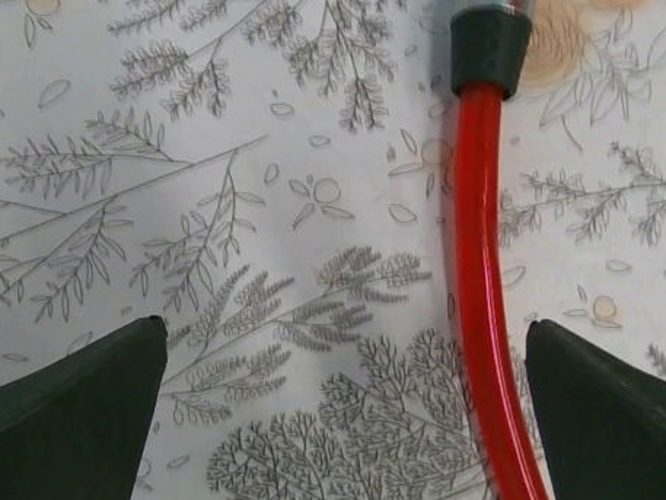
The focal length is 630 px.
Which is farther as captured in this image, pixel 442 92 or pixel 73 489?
pixel 442 92

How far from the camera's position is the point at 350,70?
19.9 centimetres

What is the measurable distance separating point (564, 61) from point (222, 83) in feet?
0.36

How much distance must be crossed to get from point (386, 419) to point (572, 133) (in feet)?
0.35

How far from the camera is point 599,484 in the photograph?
0.345 feet

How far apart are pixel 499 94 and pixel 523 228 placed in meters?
0.04

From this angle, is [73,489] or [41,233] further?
[41,233]

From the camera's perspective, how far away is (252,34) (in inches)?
7.80

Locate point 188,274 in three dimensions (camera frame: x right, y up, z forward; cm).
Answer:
(-4.3, -0.7, 18.8)

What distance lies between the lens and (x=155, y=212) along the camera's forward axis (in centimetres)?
18.9

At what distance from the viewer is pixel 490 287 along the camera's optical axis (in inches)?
7.24

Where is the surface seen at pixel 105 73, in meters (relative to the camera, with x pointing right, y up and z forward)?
(-0.069, 0.054, 0.194)

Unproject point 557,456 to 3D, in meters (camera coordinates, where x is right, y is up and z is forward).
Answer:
(0.046, -0.043, 0.127)

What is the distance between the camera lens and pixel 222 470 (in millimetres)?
181

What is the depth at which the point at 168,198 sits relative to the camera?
190 mm

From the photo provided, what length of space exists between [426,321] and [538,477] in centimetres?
5.6

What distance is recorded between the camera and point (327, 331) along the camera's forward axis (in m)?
0.19

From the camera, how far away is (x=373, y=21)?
0.660 feet

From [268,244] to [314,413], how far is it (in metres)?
0.05

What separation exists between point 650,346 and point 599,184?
54 mm

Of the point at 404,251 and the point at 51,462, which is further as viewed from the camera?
the point at 404,251
